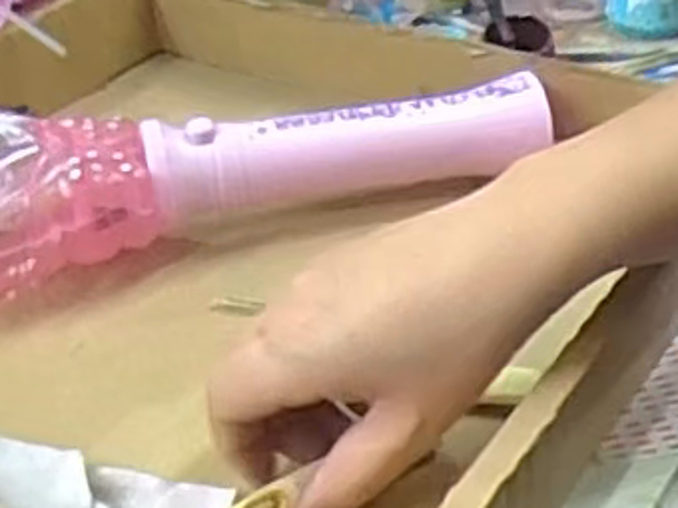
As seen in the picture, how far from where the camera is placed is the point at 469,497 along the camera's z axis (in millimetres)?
328

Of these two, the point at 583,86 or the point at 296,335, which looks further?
the point at 583,86

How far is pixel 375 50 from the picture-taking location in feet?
1.97

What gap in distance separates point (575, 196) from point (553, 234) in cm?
1.5

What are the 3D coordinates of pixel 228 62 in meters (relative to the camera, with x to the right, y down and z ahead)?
(-0.064, -0.110, 0.666)

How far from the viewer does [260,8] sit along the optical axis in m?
0.63

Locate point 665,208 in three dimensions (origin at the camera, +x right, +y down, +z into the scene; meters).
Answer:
(0.102, -0.014, 0.360)

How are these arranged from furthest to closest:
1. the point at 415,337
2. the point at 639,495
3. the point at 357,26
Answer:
the point at 357,26, the point at 639,495, the point at 415,337

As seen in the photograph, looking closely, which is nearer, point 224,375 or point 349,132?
point 224,375

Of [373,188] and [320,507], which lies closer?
[320,507]

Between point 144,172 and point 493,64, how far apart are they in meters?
0.18

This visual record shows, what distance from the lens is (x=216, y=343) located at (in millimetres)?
462

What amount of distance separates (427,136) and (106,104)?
0.689 ft

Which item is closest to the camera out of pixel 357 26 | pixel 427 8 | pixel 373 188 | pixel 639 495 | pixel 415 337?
pixel 415 337

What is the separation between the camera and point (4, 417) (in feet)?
1.46

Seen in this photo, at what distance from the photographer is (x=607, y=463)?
1.339ft

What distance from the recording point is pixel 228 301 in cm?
48.1

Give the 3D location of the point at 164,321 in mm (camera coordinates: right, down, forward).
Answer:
(-72, 28, 473)

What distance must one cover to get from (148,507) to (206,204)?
0.17 m

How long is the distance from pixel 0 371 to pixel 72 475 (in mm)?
86

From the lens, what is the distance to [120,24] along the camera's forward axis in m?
0.66

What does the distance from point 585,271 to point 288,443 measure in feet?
0.39

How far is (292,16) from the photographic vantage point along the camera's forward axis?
0.62m
